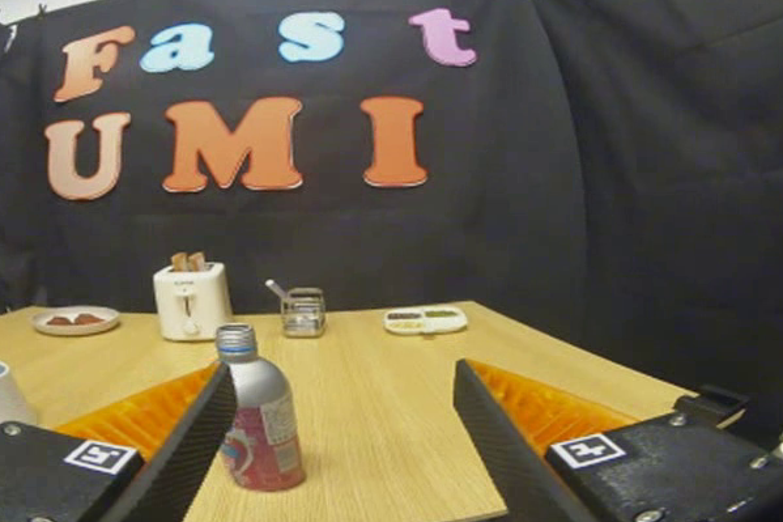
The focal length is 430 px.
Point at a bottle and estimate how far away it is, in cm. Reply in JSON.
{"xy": [259, 414], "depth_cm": 25.5}
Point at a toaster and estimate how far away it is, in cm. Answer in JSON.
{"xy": [192, 297], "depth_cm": 75.2}
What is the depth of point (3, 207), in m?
0.94
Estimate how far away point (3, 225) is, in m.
0.93
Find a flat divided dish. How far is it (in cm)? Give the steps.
Pixel: (425, 321)
Endpoints: (382, 321), (467, 321)
Apparent size = 467 − 382 = 85 px
Physical size ≈ 16.8 cm
Distance = focal length × physical size / apparent size = 430 × 16.8 / 85 = 85.0 cm
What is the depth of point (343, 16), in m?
1.00
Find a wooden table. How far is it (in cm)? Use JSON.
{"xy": [384, 466], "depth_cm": 32.1}
